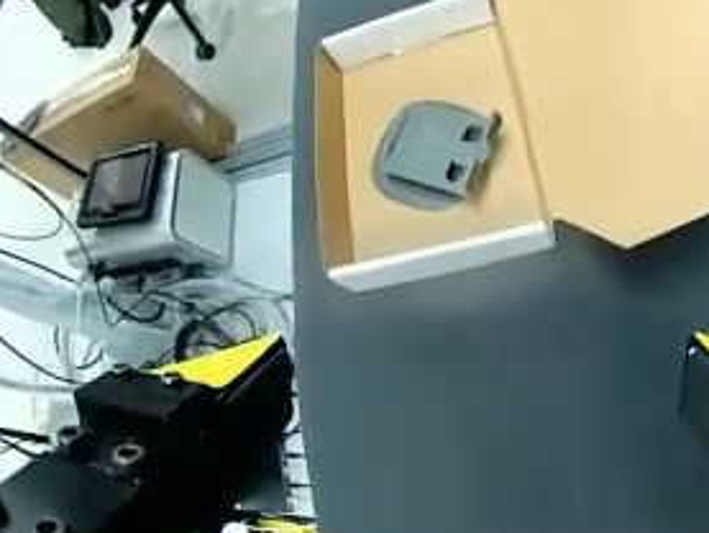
Q1. Point <415, 408> is how far from the camera? Give it in centimetres. Tell me briefly.
A1. Approximately 33.6 centimeters.

Q2. What distance is point <170, 324> from the camera at? Give it in centimetres. Tell me briefly.
A2. 127.1 centimeters or so.

Q3. Which is the closer of the two, point <195, 70> or point <433, 70>? Answer in a sentence.
A3. Point <433, 70> is nearer.

Q4. Compute the depth of point <124, 416> in camera coordinates. Give it in centimetres. Tell me briefly.
A4. 7.8 centimeters or so.

Q5. How far into the scene is point <618, 531>, counting from the camera? Give it in centimetres. Tell me briefly.
A5. Around 26.1 centimeters.

